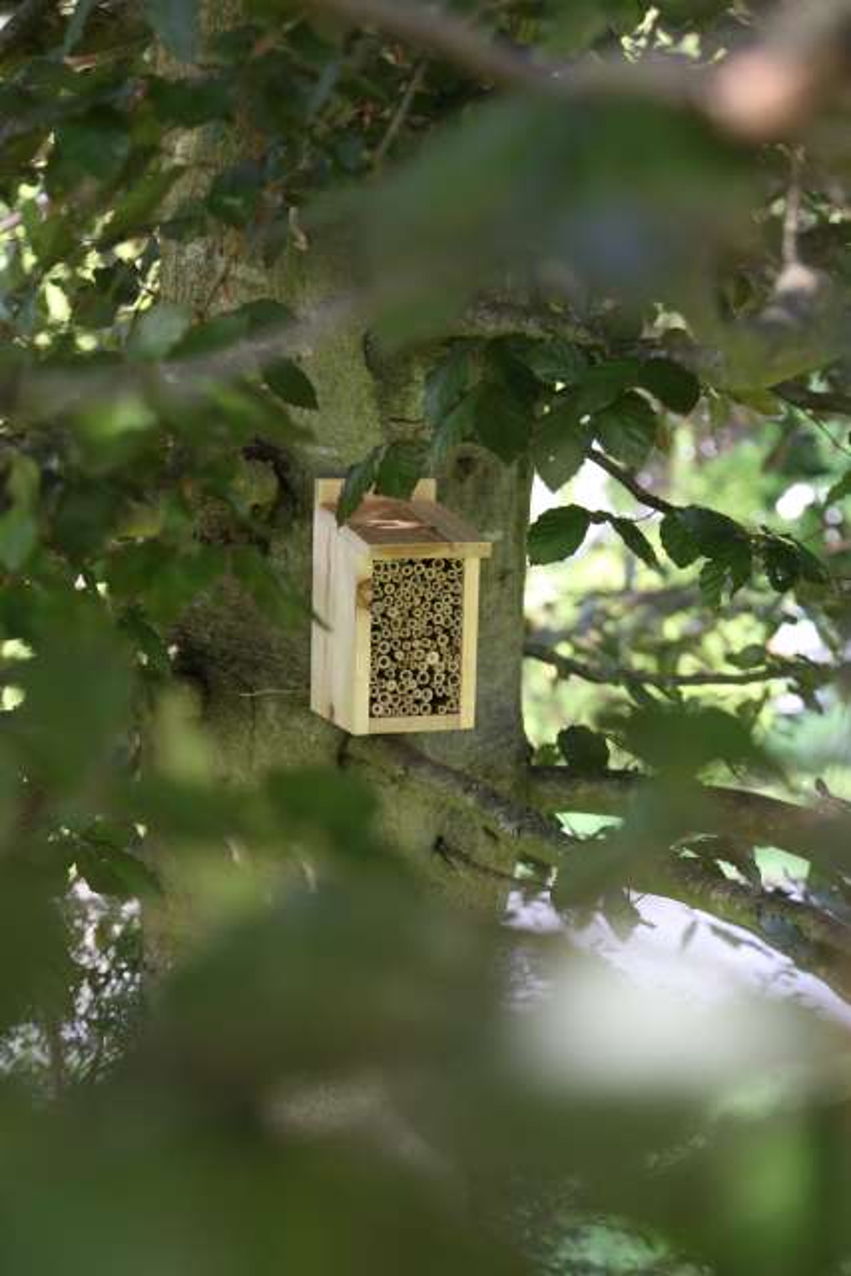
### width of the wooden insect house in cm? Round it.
Around 14cm

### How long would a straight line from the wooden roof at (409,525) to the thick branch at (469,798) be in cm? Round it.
Around 25cm

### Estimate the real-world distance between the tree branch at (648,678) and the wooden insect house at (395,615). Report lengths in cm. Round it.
Around 41cm

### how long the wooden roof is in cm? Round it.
Around 15cm

